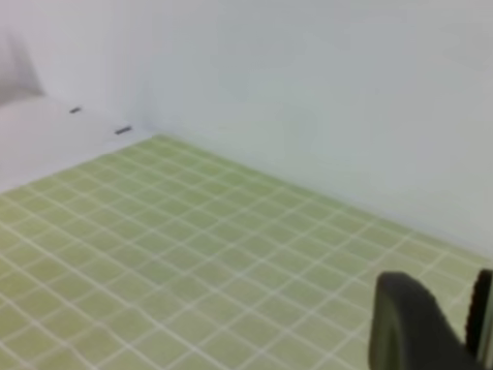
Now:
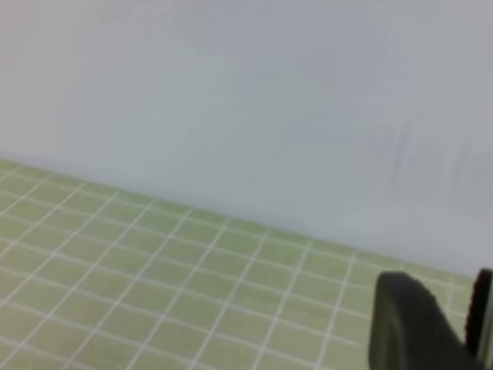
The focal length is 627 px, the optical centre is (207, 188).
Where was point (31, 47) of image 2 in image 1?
[389, 93]
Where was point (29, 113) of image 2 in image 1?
[368, 156]
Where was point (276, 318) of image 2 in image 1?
out of view
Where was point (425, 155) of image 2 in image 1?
out of view
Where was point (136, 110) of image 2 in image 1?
out of view
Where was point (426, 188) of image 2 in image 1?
out of view
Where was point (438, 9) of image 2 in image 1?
out of view
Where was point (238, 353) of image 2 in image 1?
out of view
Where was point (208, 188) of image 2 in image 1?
out of view
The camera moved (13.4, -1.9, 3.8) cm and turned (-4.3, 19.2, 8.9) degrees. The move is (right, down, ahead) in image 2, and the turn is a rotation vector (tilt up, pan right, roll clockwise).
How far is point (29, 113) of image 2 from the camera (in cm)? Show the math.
Same point in image 1: (368, 156)
Lens distortion: small
Corrected for the turn = (368, 156) rotated by (4.3, -19.2, -8.9) degrees = (145, 102)
Shift in x = 145 - 29 = 116 px
Pixels from centre = 145 - 207 = -62 px
Depth = (focal length · move right - pixels from centre · move ahead) / shift = (627 · 13.4 - (-62) · 3.8) / 116 = (8401.8 - (-235.6)) / 116 = 8637.4 / 116 = 74.5 cm
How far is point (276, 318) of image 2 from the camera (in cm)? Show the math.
Same point in image 1: out of view, so can't triangulate
Depth by eye ≈ 57.6 cm
